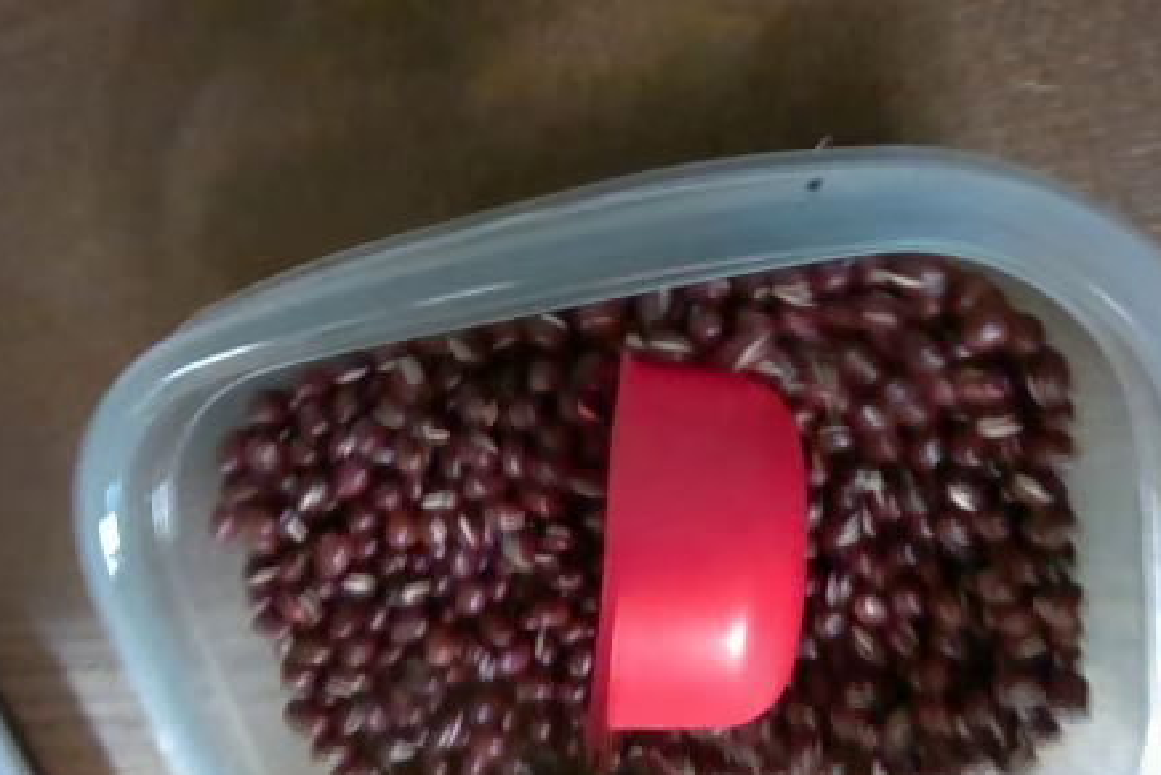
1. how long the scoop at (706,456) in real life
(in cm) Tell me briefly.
The longest side of the scoop at (706,456) is approximately 5.2 cm.
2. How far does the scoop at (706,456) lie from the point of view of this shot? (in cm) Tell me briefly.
The distance from the camera to the scoop at (706,456) is 12.0 cm.
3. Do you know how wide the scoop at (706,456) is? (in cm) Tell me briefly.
The estimated width of the scoop at (706,456) is 2.8 cm.
